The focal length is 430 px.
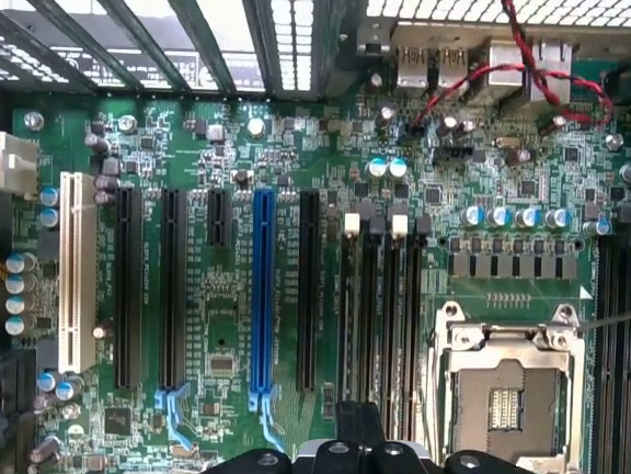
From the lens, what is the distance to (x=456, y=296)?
202 millimetres

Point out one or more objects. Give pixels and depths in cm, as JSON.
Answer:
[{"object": "empty CPU socket", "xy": [509, 396], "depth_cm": 20.2}]

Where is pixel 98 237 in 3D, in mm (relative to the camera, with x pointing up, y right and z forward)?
(0, -100, 198)

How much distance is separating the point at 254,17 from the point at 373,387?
15.9 cm

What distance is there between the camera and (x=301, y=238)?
0.192 meters

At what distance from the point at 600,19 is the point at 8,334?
0.282 m

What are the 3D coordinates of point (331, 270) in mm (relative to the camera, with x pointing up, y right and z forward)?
(-16, 7, 201)

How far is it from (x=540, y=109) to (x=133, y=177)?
0.605 ft

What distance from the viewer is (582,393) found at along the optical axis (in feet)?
0.665

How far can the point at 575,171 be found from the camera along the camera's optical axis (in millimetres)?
205

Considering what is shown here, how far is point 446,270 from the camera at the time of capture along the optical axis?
20.2 centimetres

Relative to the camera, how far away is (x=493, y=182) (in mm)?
204

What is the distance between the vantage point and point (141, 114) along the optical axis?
7.89 inches

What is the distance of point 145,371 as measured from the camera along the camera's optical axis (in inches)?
7.81

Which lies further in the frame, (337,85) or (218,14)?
(337,85)

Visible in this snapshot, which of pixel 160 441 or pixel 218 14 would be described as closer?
pixel 218 14

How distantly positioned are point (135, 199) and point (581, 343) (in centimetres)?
21.9

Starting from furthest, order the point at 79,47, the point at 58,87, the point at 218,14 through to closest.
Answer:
1. the point at 58,87
2. the point at 79,47
3. the point at 218,14
